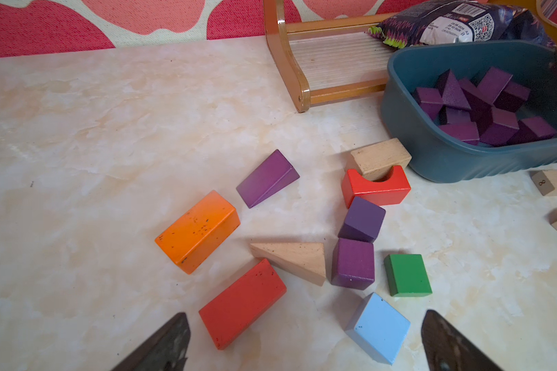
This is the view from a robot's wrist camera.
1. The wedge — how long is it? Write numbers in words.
six centimetres
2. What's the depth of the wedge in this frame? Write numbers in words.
twenty-three centimetres
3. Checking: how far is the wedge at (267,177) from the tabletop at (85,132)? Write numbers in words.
twenty-three centimetres
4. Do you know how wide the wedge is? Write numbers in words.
three centimetres
